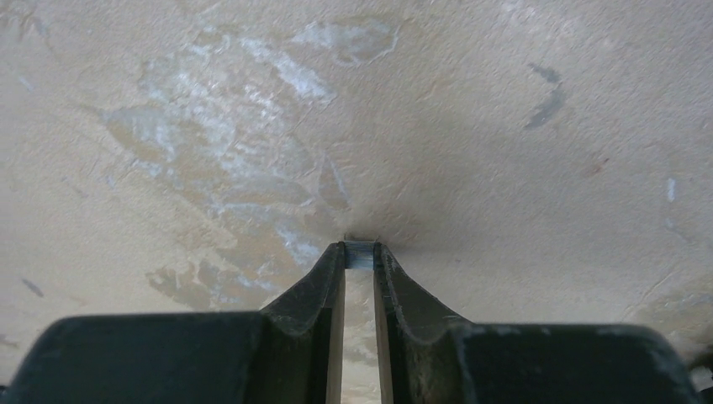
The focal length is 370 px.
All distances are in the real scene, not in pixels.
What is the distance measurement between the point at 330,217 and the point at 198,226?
61 millimetres

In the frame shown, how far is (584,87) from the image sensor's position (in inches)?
4.30

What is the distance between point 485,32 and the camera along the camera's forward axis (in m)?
0.105

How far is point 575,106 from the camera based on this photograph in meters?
0.112

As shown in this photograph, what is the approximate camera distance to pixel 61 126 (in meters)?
0.143

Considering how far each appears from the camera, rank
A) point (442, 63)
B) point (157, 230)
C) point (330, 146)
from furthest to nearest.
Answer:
point (157, 230) → point (330, 146) → point (442, 63)

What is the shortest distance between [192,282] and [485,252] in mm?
141

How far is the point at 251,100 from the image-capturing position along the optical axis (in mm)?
126

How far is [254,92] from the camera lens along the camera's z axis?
0.408ft

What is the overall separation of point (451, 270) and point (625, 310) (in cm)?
7.6

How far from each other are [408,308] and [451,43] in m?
0.078

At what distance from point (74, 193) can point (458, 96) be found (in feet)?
0.551

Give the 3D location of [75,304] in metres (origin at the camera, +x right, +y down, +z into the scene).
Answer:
(-0.165, 0.055, 0.206)

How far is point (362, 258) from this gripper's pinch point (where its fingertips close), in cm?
0.6

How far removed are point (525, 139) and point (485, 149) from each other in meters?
0.013

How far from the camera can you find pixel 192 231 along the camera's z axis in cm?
16.3

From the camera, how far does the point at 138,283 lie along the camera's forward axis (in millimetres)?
188

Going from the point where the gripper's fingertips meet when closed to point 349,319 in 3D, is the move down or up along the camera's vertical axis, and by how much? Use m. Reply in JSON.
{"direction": "down", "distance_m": 0.029}

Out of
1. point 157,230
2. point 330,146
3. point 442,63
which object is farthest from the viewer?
point 157,230

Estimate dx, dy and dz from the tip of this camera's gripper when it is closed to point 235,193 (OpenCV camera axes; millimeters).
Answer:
(-50, -32, 0)

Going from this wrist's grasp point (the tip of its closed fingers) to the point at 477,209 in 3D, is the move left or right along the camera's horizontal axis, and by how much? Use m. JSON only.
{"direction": "right", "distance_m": 0.045}

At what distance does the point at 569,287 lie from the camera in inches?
5.93

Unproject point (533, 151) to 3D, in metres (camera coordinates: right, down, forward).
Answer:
(0.057, -0.019, 0.122)

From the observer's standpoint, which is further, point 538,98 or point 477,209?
point 477,209

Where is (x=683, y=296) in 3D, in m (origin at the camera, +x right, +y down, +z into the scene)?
(0.129, 0.036, 0.145)

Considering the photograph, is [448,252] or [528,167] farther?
[448,252]
